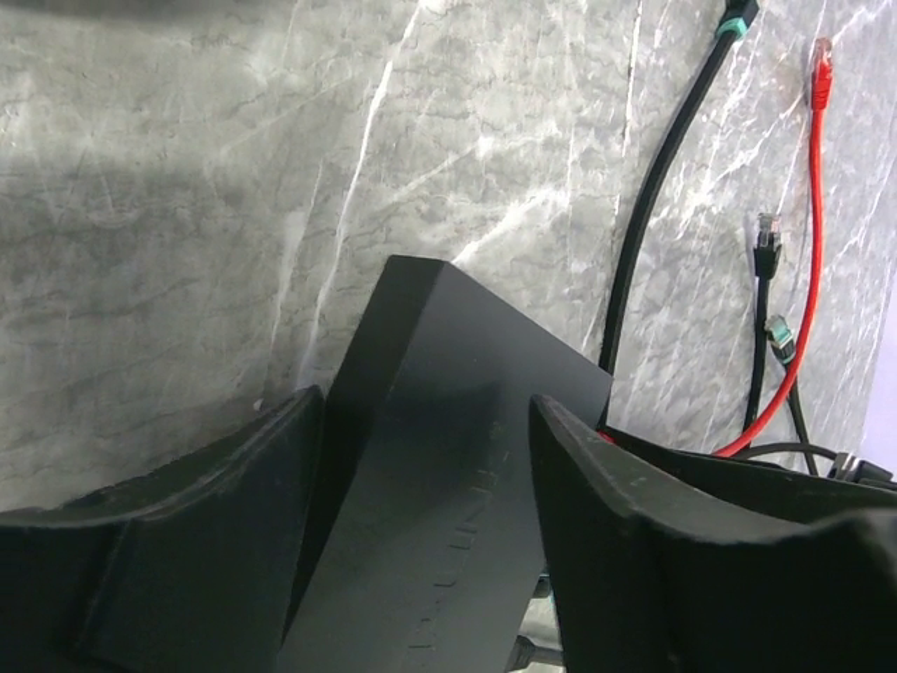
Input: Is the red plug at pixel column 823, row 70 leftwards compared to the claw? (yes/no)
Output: No
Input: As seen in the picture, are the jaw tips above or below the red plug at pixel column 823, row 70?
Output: Below
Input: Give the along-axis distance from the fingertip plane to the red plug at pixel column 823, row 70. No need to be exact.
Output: 275 mm
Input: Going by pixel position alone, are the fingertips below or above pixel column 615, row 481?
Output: Above
